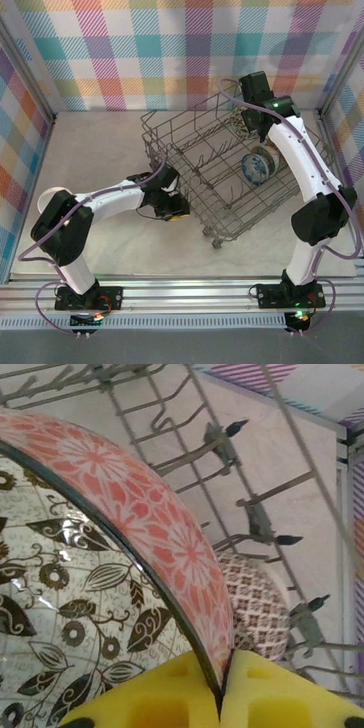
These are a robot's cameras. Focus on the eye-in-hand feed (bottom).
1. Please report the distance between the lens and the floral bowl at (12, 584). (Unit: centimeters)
15.0 centimeters
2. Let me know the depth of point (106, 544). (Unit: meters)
0.143 meters
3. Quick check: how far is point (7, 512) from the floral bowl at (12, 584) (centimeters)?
2.8 centimeters
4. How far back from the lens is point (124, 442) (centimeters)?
40.4 centimeters
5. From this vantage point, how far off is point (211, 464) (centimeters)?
44.3 centimeters
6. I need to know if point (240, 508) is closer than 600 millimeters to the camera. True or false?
True
